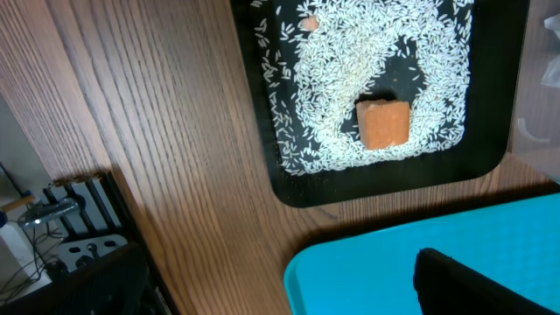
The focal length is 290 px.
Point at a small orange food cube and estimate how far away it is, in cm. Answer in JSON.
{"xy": [383, 116], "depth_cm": 22.2}
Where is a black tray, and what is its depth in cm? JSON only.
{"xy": [461, 163], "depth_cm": 26.1}
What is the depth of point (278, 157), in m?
0.26
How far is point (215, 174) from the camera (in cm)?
26.5
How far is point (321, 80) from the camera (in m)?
0.23
